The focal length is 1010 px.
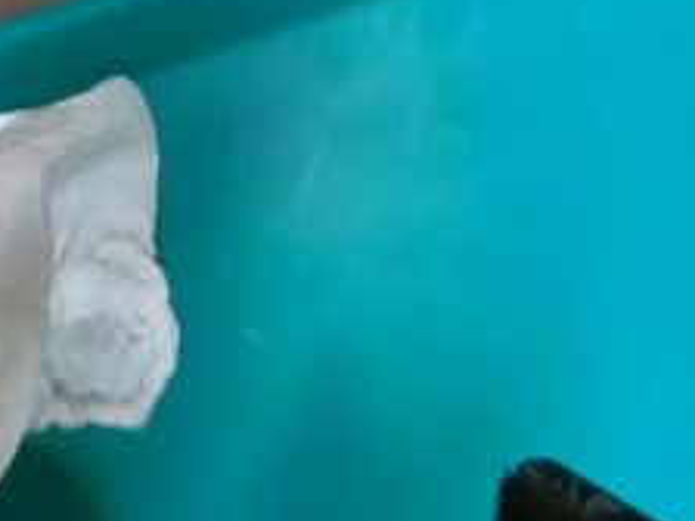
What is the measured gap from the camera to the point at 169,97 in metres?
0.175

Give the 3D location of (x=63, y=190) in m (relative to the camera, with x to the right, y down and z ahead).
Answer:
(-0.044, -0.011, 0.154)

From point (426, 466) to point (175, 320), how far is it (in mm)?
49

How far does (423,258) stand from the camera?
18.3 centimetres

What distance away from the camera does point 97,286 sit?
0.165 metres

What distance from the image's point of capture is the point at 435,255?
183 millimetres

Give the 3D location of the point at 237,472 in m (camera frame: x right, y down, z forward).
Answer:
(-0.020, 0.037, 0.180)

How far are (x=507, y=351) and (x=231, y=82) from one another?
0.215 ft

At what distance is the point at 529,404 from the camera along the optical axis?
7.33 inches

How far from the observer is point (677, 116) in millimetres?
188

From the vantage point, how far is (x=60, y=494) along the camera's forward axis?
0.576 ft

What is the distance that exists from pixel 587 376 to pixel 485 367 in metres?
0.017

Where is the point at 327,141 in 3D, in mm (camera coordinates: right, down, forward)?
(-4, -21, 180)

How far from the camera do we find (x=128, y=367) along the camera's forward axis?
170 millimetres

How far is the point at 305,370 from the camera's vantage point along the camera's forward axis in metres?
0.181

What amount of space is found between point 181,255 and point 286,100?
0.108 feet

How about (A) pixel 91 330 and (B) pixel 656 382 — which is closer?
(A) pixel 91 330

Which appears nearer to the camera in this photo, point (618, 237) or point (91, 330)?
point (91, 330)

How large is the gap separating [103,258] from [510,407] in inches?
2.89

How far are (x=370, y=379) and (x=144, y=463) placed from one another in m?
0.042
